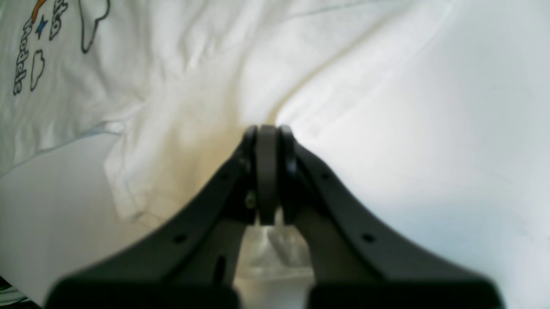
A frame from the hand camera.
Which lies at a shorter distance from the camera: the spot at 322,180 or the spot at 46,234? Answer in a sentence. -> In the depth comparison of the spot at 322,180 and the spot at 46,234, the closer one is the spot at 322,180.
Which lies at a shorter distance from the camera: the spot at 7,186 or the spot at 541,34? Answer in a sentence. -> In the depth comparison of the spot at 7,186 and the spot at 541,34, the closer one is the spot at 541,34.
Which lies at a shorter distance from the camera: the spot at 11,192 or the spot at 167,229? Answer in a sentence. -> In the depth comparison of the spot at 11,192 and the spot at 167,229, the closer one is the spot at 167,229.
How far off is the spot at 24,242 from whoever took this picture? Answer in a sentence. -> The scene depth at the spot at 24,242 is 0.242 meters.
